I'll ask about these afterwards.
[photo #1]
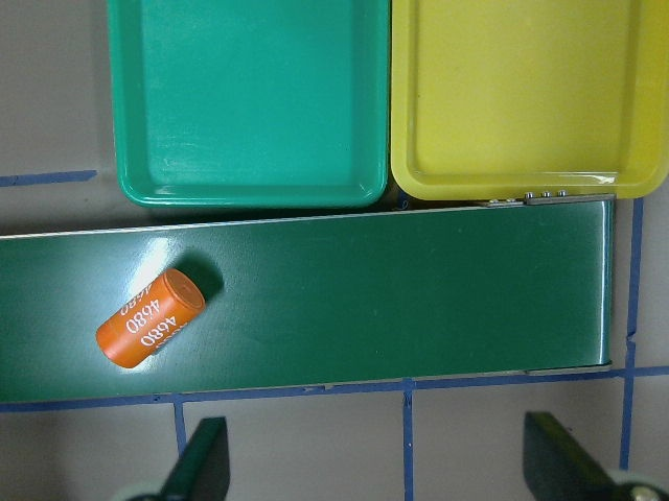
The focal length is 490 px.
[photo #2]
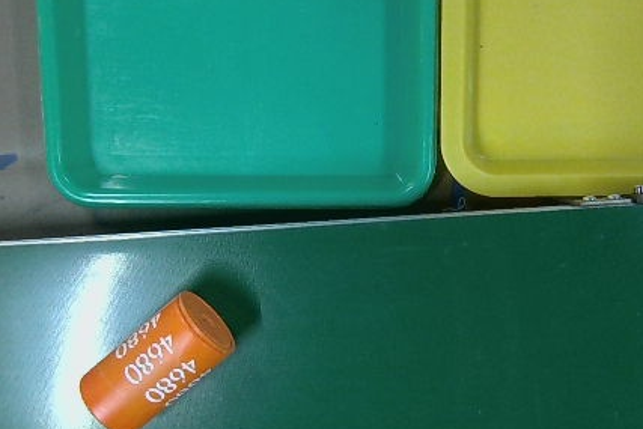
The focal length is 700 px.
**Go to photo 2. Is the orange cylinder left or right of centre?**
left

